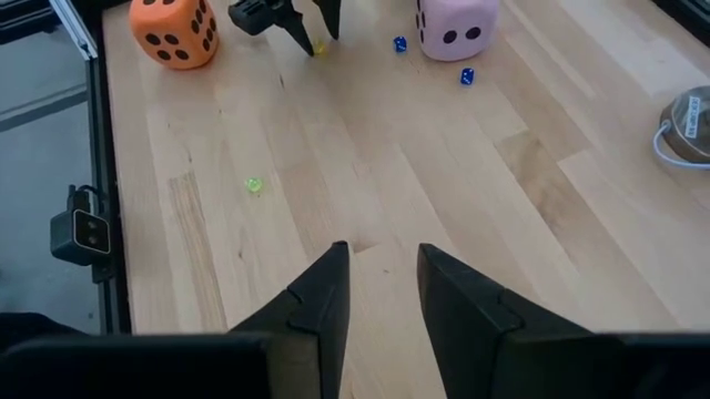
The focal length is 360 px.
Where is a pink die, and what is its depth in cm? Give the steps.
Position in the image: (455, 21)
Endpoints: (418, 30), (494, 30)
Size in pixels = 494 − 418 = 76 px
Actual size ≈ 8.7 cm
Distance = focal length × actual size ÷ size in pixels = 360 × 8.7 ÷ 76 = 41.2 cm
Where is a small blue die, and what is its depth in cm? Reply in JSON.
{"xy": [401, 42], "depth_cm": 46.5}
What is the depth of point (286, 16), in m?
0.396
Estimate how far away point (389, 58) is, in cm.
46.7
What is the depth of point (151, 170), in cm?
43.9
